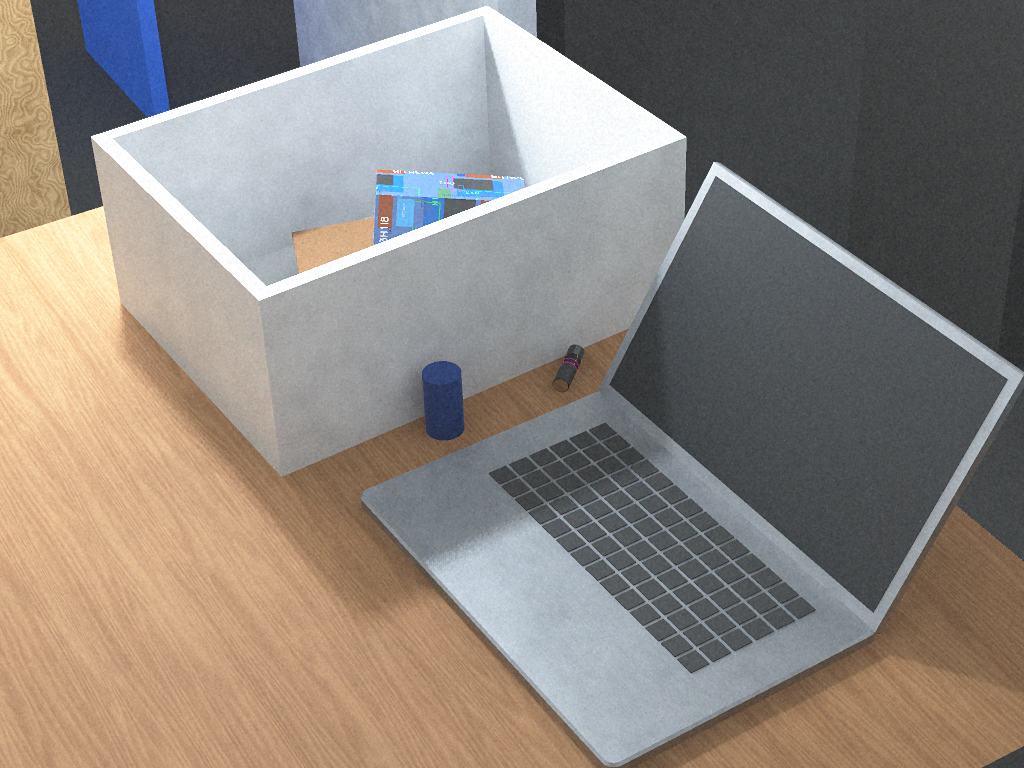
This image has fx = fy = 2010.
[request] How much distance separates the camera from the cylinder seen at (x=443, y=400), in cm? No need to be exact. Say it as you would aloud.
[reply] One hundred sixty centimetres
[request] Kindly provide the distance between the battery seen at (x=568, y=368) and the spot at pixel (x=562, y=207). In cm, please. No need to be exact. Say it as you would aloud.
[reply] Fourteen centimetres
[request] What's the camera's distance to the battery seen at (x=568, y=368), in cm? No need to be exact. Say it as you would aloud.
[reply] One hundred sixty-eight centimetres
